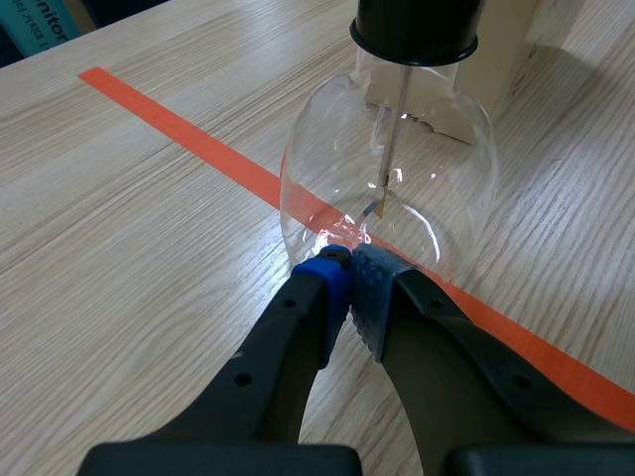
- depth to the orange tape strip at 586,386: 17.0 cm
